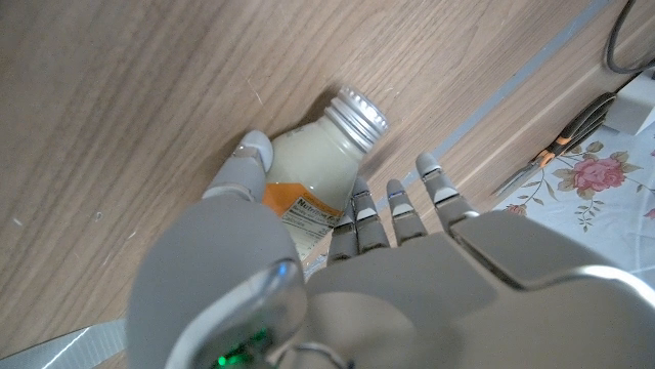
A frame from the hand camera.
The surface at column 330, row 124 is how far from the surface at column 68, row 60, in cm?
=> 12.6 cm.
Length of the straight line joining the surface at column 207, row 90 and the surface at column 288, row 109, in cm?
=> 5.0 cm.
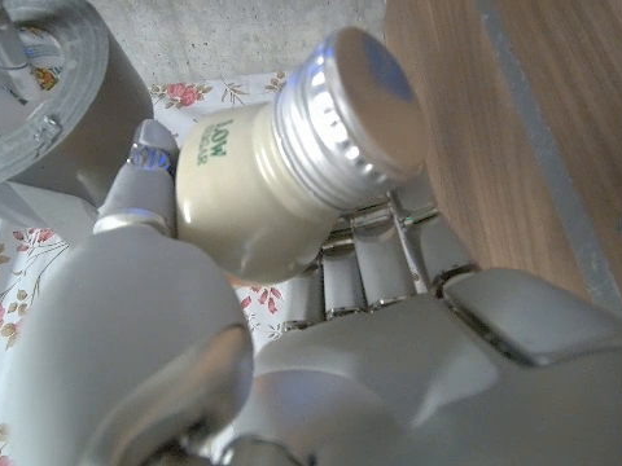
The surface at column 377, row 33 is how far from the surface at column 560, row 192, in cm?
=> 65.3 cm.
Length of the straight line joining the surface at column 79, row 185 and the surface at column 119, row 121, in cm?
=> 4.3 cm.
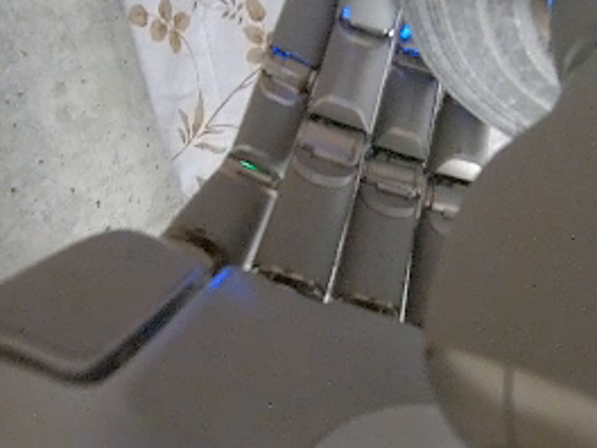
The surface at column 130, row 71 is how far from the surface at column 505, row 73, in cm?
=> 67.7 cm.
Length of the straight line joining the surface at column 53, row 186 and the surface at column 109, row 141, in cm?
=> 9.8 cm.
